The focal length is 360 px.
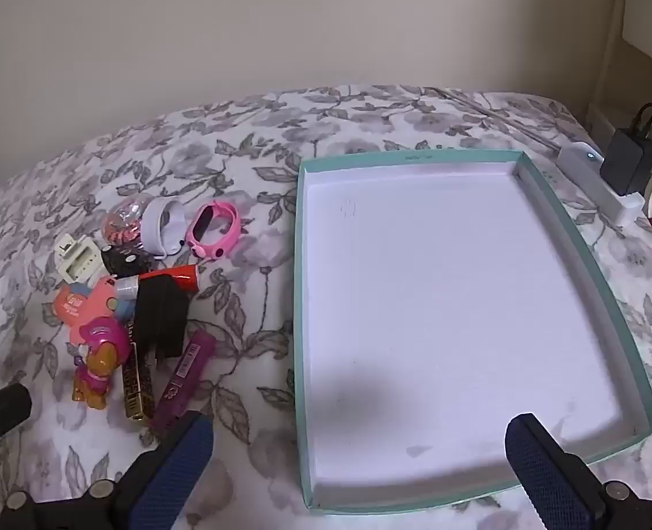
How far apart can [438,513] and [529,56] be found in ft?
2.070

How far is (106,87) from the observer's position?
20.72 inches

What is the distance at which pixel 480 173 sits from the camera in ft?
1.101

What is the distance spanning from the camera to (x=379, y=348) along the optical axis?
0.750 ft

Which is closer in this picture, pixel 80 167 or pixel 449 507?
pixel 449 507

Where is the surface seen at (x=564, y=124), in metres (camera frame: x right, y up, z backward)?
(0.348, 0.227, -0.417)

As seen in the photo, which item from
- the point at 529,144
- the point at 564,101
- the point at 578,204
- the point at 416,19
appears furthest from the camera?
the point at 564,101

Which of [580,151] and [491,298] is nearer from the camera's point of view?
[491,298]

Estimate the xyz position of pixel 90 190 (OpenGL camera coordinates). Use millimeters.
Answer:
(-357, 122, -443)

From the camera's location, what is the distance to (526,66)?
17.97 inches

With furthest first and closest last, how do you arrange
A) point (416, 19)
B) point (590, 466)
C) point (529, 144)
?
point (416, 19)
point (529, 144)
point (590, 466)

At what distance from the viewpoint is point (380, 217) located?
0.308m

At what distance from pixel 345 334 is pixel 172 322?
126 mm

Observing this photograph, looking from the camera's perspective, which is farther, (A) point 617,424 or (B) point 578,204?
(B) point 578,204

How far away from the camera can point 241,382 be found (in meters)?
0.228

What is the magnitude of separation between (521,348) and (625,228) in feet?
0.711

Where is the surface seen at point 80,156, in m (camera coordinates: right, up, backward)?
(-0.480, 0.227, -0.549)

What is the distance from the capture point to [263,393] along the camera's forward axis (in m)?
0.221

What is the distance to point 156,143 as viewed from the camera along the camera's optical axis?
19.24 inches

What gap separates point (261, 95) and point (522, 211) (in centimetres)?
43.6

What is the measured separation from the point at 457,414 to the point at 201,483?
6.64 inches

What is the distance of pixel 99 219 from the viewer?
15.22 inches

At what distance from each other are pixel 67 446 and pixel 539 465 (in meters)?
0.317
